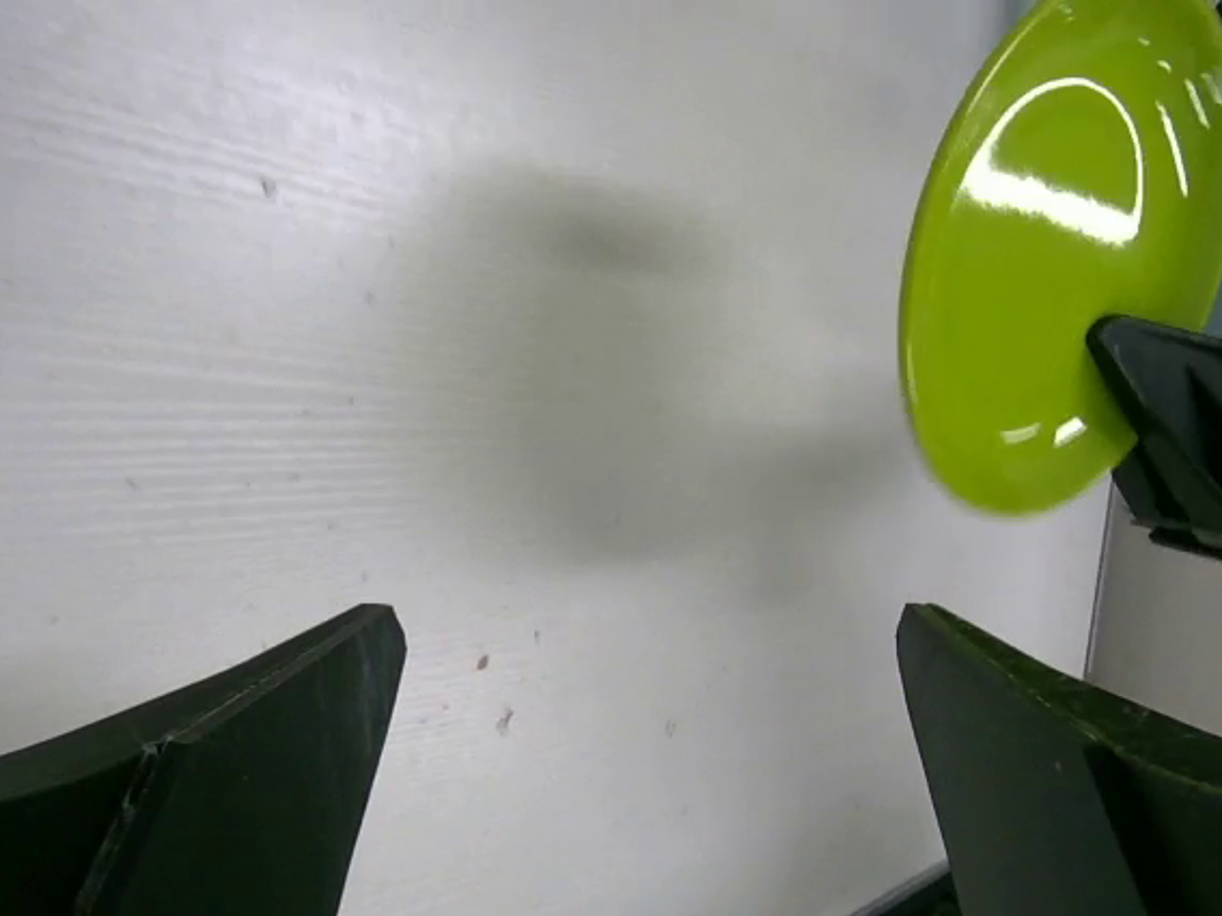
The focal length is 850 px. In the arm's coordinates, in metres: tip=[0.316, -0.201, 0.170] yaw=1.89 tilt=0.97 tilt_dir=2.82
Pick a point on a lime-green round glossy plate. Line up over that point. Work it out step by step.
Lime-green round glossy plate: pixel (1082, 192)
Where the gripper would land: (327, 518)
Error right in the picture ≈ 0.180 m
Error up in the picture ≈ 0.099 m
Picture right, in the arm's axes = (cos(yaw), sin(yaw)) = (cos(1.89), sin(1.89)) = (-0.314, 0.949)
Picture up, in the arm's axes = (-sin(yaw), cos(yaw)) = (-0.949, -0.314)
Move = error right * picture right + error up * picture up = 0.180 * (-0.314, 0.949) + 0.099 * (-0.949, -0.314) = (-0.150, 0.140) m
Target = tip + move = (0.316, -0.201) + (-0.150, 0.140) = (0.166, -0.061) m
Length of the move = sqrt((-0.150)^2 + 0.140^2) = 0.205 m
Lined up already (within 0.02 m)? 0.205 >= 0.02, so no
